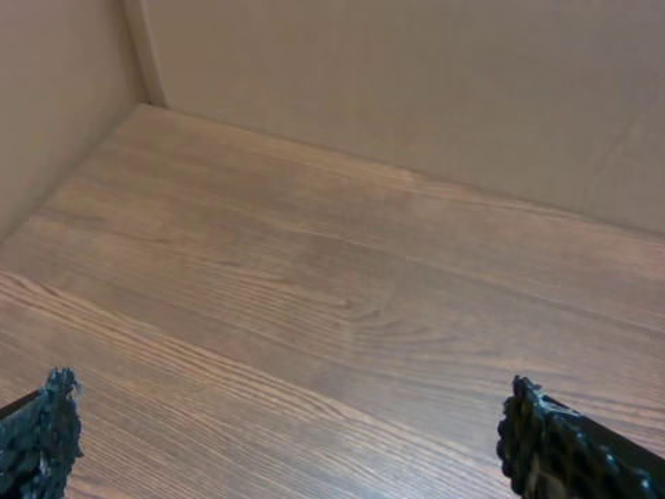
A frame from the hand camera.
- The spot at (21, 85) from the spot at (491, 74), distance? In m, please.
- 0.601 meters
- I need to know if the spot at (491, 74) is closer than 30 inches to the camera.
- yes
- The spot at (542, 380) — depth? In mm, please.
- 513 millimeters
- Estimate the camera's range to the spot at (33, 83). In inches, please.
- 22.6 inches
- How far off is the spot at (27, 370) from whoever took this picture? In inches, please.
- 18.9 inches
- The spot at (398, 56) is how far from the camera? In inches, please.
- 22.9 inches
